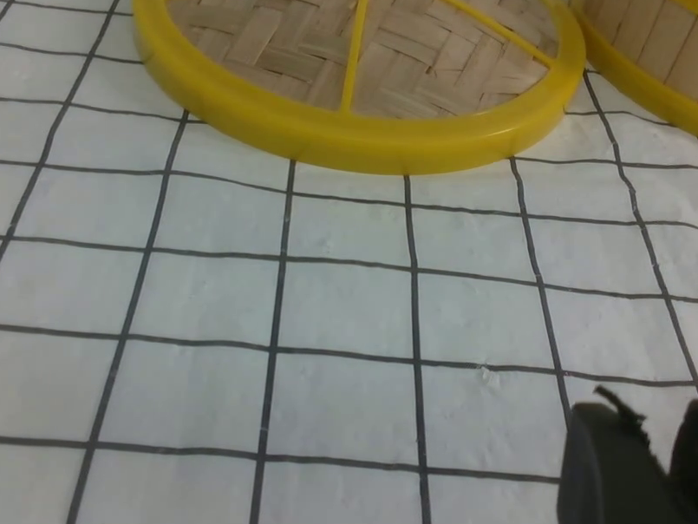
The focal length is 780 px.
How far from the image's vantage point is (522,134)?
342mm

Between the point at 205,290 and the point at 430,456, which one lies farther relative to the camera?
the point at 205,290

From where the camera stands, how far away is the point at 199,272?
0.273 m

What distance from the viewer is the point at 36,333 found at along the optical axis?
9.73 inches

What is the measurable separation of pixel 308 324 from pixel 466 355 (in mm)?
54

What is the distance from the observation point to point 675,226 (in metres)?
0.326

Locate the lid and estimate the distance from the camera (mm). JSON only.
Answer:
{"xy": [359, 44], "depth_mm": 345}

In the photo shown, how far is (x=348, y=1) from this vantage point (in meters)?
0.359

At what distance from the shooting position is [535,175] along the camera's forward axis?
338mm

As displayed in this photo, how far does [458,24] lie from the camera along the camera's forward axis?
14.38 inches

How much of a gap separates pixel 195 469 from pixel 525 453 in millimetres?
99

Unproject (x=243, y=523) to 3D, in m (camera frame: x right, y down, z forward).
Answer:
(-0.029, 0.071, 0.212)

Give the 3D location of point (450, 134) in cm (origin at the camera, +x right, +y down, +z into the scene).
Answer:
(4.2, -5.3, 32.6)

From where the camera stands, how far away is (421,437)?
0.782 ft

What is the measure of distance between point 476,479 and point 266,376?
0.233 feet

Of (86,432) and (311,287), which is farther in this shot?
(311,287)

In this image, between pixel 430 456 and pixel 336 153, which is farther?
pixel 336 153

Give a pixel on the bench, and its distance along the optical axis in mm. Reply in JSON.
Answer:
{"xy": [341, 304], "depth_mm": 272}

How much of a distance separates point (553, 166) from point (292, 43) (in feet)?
0.414
